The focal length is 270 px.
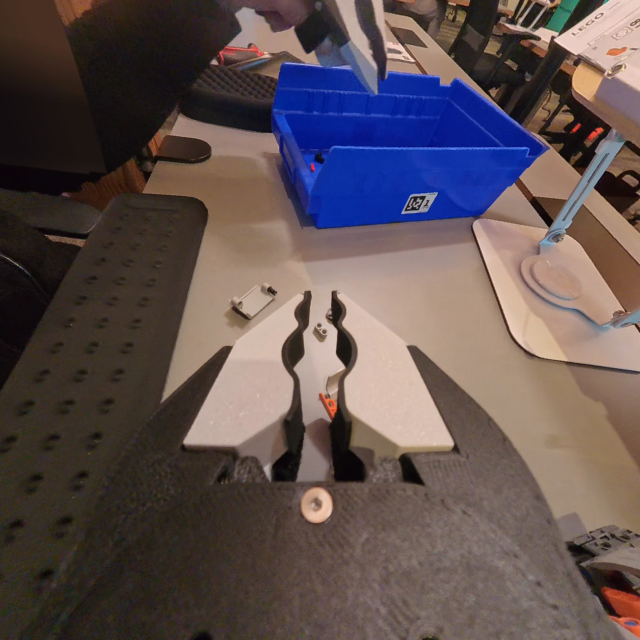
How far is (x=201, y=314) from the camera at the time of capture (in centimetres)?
25.2

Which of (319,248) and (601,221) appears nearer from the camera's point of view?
(319,248)

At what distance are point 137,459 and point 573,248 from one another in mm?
538

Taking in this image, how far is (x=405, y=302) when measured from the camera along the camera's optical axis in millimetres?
296

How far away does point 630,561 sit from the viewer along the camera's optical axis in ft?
0.447

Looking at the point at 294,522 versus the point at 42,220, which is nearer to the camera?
the point at 294,522

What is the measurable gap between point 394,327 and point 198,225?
0.790 feet

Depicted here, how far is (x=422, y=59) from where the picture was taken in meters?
0.903

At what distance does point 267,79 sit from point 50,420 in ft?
1.882

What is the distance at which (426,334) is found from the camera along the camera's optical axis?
0.907 feet

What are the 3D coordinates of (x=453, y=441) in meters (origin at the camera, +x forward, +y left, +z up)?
(0.065, -0.032, -0.029)

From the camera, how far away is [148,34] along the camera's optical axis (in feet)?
0.802

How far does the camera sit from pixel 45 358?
19.2 centimetres

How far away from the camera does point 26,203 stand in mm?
455

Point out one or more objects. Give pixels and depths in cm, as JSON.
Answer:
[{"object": "small grey connector", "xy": [320, 330], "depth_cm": 25.1}, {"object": "grey panel", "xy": [252, 301], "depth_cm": 26.6}, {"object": "bin", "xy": [398, 180], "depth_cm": 30.1}, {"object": "black perforated mat", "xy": [86, 311], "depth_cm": 21.5}]

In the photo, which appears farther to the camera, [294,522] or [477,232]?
[477,232]

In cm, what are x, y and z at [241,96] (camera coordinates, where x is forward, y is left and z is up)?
(41.6, 12.2, 34.7)

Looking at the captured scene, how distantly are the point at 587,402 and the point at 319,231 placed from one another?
33.2 cm
